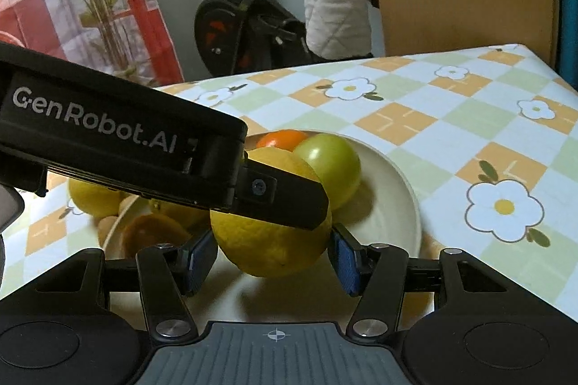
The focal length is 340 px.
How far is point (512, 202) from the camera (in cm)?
17.5
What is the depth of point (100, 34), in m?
0.962
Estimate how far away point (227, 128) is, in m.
0.068
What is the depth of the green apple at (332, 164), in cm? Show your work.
Physical size ≈ 4.2 cm
Edges: (313, 136), (352, 195)
Size in the image = √((352 - 313)² + (195 - 136)²) = 71 px
Distance = focal length × physical size / size in the image = 340 × 4.2 / 71 = 20.1 cm
